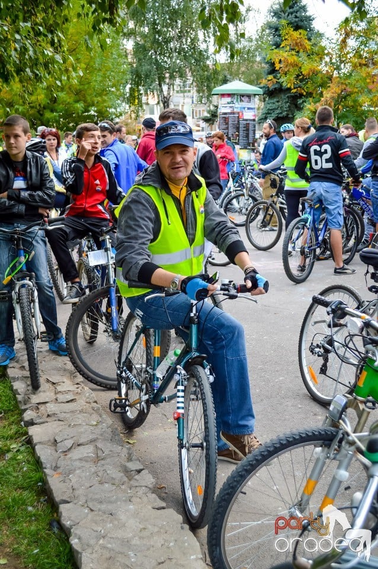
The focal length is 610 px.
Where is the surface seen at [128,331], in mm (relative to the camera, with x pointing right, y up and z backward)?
(-415, -321, -4227)

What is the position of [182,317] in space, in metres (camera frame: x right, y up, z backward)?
(-0.04, -0.18, -3.38)

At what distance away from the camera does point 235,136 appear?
791 inches

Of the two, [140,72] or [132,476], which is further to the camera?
[140,72]

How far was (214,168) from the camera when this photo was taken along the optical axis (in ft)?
21.7

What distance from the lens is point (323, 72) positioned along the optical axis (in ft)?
56.0

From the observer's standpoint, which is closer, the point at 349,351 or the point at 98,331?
the point at 349,351

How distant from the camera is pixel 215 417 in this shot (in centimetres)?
317

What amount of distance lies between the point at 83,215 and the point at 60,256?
19.1 inches

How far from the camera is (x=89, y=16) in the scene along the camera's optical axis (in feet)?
17.3

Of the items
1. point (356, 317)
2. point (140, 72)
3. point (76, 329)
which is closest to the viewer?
point (356, 317)

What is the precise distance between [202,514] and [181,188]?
1.81 meters

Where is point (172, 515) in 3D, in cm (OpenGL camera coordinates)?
(-8, -114, -303)

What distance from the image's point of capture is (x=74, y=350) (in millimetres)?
5012

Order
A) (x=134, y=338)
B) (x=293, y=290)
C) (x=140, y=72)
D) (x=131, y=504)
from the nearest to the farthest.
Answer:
(x=131, y=504), (x=134, y=338), (x=293, y=290), (x=140, y=72)

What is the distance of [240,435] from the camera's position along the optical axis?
3408mm

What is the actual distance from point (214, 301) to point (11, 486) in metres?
1.62

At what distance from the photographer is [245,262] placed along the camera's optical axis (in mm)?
3488

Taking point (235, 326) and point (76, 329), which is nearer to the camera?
point (235, 326)

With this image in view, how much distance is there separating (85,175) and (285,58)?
13275mm

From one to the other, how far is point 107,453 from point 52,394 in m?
1.14

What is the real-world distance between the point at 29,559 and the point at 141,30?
37628 millimetres

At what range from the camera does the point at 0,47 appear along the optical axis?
4977 millimetres
